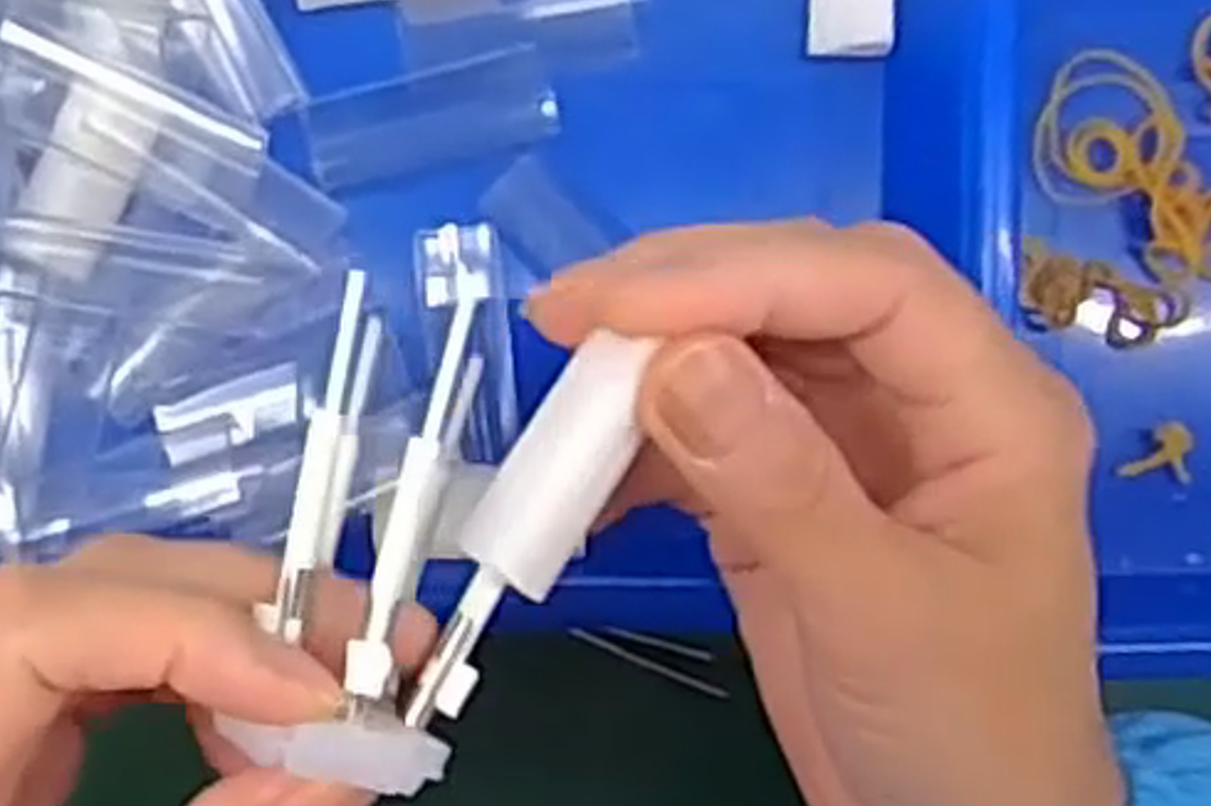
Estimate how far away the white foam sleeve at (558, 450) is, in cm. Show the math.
Endpoints: (647, 342), (493, 582)
Physical size ≈ 4.6 cm
Size in the image = √((647 - 493)² + (582 - 342)²) = 285 px
Focal length ≈ 1580 px
Distance = focal length · physical size / size in the image = 1580 · 4.6 / 285 = 25.5 cm
